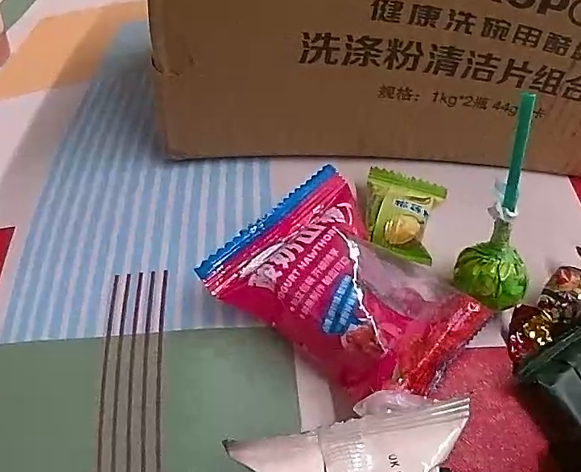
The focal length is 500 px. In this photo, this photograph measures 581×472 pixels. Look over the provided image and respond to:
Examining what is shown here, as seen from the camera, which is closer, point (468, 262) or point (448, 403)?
point (448, 403)

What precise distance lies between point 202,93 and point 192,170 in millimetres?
37

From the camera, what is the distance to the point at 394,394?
0.383 feet

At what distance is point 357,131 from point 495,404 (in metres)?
0.117

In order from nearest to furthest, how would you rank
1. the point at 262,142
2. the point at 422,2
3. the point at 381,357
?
the point at 381,357, the point at 422,2, the point at 262,142

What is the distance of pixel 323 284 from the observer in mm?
131

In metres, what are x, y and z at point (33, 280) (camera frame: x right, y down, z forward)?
(-0.095, 0.011, 0.166)

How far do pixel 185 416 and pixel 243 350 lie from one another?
2.8 centimetres

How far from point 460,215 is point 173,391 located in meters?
0.129

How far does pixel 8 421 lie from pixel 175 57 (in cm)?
13.1

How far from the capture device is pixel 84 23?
12.68 inches

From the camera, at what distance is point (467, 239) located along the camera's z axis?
18.4cm

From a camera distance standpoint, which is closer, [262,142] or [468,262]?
[468,262]

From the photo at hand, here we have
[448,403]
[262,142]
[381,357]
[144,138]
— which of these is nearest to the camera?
[448,403]

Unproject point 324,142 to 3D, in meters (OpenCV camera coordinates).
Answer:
(0.013, -0.039, 0.201)

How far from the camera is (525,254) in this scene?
0.181 meters

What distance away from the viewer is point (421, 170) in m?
0.209

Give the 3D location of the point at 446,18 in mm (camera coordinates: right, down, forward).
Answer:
(50, -79, 156)

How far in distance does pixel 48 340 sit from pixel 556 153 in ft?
0.728

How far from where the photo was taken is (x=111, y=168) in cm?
20.6

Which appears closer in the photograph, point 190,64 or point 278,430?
point 278,430

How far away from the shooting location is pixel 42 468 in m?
0.121

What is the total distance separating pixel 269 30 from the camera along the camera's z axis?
0.525ft
